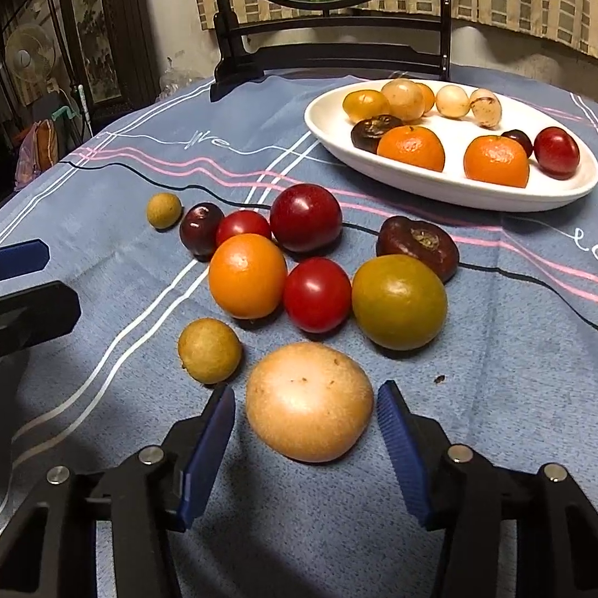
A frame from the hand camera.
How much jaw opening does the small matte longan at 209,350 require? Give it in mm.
around 29 mm
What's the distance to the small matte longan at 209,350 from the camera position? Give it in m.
around 0.129 m
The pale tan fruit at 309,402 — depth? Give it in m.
around 0.103 m
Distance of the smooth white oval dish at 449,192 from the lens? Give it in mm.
around 170 mm
